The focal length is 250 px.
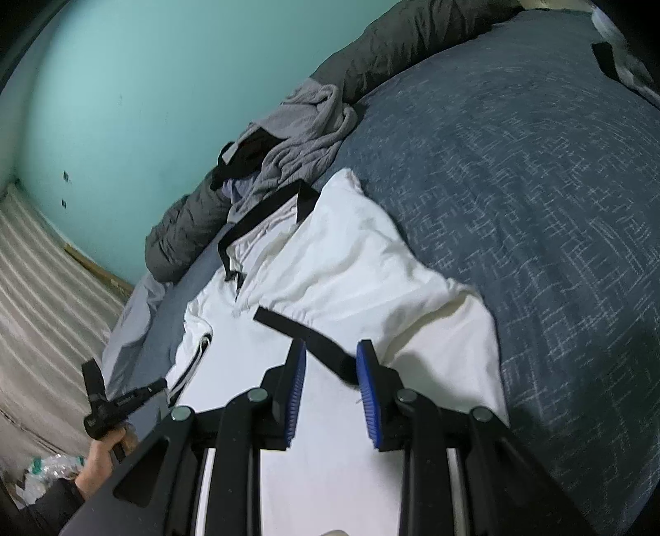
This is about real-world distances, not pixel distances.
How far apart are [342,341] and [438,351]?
0.209ft

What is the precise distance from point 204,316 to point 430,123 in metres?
0.49

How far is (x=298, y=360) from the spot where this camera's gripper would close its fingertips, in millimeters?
27

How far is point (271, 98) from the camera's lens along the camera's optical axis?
2.978ft

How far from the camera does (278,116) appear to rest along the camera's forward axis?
0.64m

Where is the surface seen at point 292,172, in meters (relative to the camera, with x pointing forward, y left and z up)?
(0.534, 0.085, 0.245)

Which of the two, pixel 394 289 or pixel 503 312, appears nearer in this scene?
pixel 503 312

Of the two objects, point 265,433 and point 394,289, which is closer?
point 265,433

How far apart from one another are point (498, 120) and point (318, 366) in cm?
30.1

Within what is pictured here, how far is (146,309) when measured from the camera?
1.15 m

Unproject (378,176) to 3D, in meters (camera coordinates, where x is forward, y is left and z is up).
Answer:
(0.295, -0.061, 0.130)

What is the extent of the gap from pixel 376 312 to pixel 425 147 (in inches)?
8.72

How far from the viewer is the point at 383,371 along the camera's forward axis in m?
0.10

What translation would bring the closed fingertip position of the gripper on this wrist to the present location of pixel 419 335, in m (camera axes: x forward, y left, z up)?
(0.008, -0.050, 0.005)

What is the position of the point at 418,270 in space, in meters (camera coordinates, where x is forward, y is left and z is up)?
(0.155, -0.056, 0.006)

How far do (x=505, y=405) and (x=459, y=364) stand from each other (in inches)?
1.33

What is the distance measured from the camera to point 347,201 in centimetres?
24.4

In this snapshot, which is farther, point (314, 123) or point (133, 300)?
point (133, 300)

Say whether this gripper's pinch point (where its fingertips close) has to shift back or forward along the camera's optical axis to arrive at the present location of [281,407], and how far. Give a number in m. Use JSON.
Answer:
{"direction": "back", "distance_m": 0.051}

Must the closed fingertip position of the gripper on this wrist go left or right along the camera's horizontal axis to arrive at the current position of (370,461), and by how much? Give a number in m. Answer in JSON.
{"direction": "right", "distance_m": 0.021}

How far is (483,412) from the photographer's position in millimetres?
66

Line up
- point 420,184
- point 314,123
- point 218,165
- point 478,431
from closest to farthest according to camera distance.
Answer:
point 478,431 → point 420,184 → point 314,123 → point 218,165

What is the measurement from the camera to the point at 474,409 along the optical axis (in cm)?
6.9

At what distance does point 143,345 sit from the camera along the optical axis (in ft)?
3.28

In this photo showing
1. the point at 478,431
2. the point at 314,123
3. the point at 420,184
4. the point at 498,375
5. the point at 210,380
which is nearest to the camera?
the point at 478,431

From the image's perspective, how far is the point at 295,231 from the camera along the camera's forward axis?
32.5cm

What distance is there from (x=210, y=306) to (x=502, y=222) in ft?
1.48
